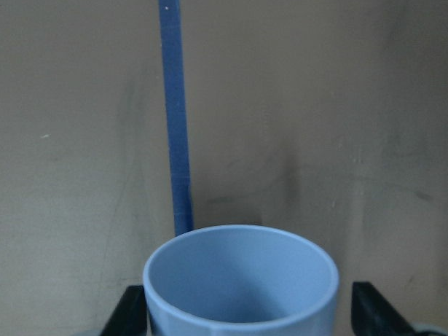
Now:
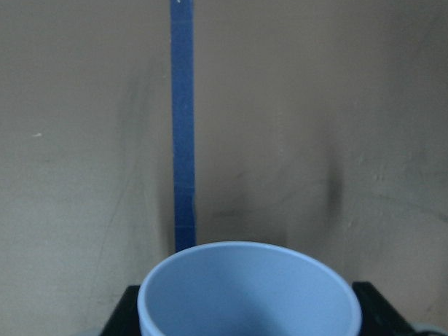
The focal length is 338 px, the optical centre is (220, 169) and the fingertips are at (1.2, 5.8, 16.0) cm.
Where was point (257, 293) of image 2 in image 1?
[250, 270]
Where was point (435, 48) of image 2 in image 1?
[404, 39]
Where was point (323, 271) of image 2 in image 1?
[309, 247]
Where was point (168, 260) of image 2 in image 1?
[169, 243]
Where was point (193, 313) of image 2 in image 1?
[193, 290]
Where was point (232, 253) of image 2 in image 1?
[227, 235]
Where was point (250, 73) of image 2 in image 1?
[236, 71]
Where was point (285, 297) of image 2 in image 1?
[275, 271]
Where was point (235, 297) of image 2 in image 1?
[230, 275]
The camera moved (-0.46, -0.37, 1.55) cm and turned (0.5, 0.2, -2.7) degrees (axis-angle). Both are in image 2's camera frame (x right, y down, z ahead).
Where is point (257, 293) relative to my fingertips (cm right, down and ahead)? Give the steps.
In image 1: (250, 270)
Lens distortion: small
Without the rotation = (250, 270) rotated by (-0.5, -0.2, 2.7) degrees = (244, 274)
Shift in y = 274 - 293 = -19 px
Pixels from centre = 274 - 169 = 105 px
Depth = (focal length × move down - pixels from centre × move ahead) / shift = (338 × (-0.37) - 105 × 1.55) / (-19) = (-125.06 - 162.75) / (-19) = -287.81 / (-19) = 15.1 cm
Right of the camera = (x - centre x) × depth / focal length = (257 - 220) × 15.1 / 338 = 1.7 cm
Down from the camera = (y - centre y) × depth / focal length = (293 - 169) × 15.1 / 338 = 5.5 cm
From the fingertips = (right, down, depth) - fingertips = (1.7, 5.5, 15.1) - (1.2, 5.8, 16.0) = (0.5, -0.3, -0.9) cm
Between the fingers? yes
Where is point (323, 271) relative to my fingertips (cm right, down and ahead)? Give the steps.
In image 1: (309, 247)
Lens distortion: small
Without the rotation = (309, 247) rotated by (-0.5, -0.2, 2.7) degrees = (304, 254)
Shift in x = 304 - 323 = -19 px
Pixels from centre = 304 - 220 = 84 px
Depth = (focal length × move right - pixels from centre × move ahead) / shift = (338 × (-0.46) - 84 × 1.55) / (-19) = (-155.48 - 130.2) / (-19) = -285.68 / (-19) = 15.0 cm
Right of the camera = (x - centre x) × depth / focal length = (323 - 220) × 15.0 / 338 = 4.6 cm
Down from the camera = (y - centre y) × depth / focal length = (271 - 169) × 15.0 / 338 = 4.5 cm
From the fingertips = (right, down, depth) - fingertips = (4.6, 4.5, 15.0) - (1.2, 5.8, 16.0) = (3.4, -1.3, -1.0) cm
Between the fingers? maybe
